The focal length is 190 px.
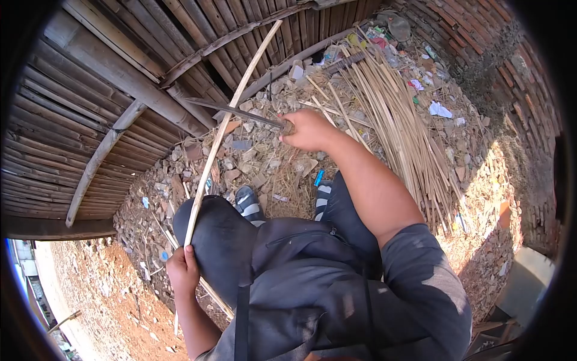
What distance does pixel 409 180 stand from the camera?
69.2 centimetres

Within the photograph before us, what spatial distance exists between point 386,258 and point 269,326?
223 mm

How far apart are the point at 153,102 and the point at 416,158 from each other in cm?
106.0

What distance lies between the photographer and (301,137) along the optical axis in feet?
1.19

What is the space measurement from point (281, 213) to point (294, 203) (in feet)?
0.22

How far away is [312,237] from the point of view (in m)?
0.36

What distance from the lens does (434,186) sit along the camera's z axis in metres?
0.65

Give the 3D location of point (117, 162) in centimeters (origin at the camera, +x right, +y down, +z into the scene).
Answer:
(-88.7, -8.2, 66.7)

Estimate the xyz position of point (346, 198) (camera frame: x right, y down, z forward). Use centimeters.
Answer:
(13.6, 4.7, 39.8)

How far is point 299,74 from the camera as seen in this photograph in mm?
802

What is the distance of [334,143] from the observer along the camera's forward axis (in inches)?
13.00

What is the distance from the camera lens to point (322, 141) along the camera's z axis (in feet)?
1.13

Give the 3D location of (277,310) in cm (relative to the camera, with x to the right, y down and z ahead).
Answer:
(-1.5, 21.7, 24.7)

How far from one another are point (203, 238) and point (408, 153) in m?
0.83

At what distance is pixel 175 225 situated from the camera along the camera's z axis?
37.5 cm

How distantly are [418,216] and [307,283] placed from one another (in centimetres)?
23.5

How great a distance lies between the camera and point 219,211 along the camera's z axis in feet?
1.30

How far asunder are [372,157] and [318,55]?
840mm
